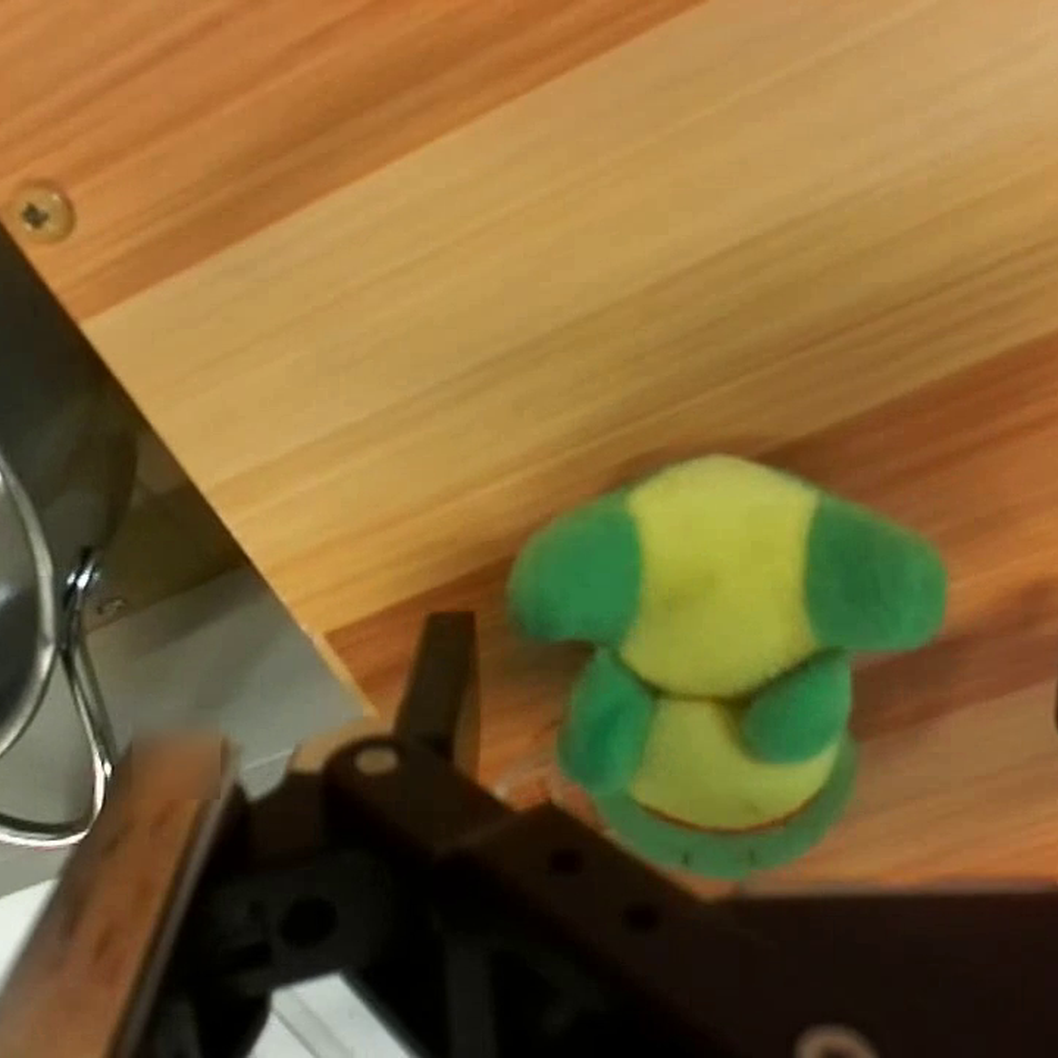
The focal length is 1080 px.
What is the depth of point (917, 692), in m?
0.178
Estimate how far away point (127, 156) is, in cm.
14.0
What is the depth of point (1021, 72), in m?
0.132
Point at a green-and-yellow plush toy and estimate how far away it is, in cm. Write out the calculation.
Position in the image: (719, 570)
Opposite edges: (519, 559), (847, 730)
Size in the image = sqrt((847 - 519)**2 + (730 - 559)**2) = 370 px
Actual size ~ 5.0 cm
Depth = focal length * actual size / size in the image = 1080 * 5.0 / 370 = 14.6 cm
